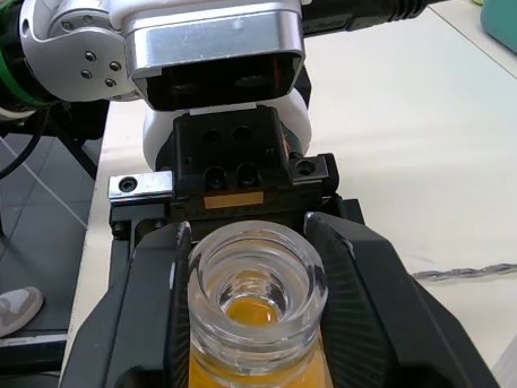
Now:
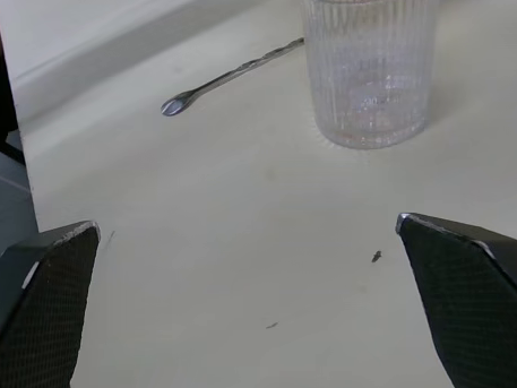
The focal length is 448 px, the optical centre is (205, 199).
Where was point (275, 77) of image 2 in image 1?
hidden
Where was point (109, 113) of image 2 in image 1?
hidden
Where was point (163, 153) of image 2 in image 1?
hidden
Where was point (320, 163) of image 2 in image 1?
out of view
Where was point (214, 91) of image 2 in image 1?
hidden
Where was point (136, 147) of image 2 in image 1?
hidden
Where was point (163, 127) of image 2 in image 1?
hidden
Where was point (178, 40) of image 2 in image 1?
hidden
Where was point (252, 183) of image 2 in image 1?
out of view
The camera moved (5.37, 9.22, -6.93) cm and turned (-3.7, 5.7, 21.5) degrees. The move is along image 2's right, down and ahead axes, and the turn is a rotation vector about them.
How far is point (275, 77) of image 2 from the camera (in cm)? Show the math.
Match in image 1: hidden, so can't triangulate
Depth by eye ≈ 33.7 cm
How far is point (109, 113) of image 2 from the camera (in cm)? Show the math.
Match in image 1: hidden, so can't triangulate
Depth by eye ≈ 36.5 cm
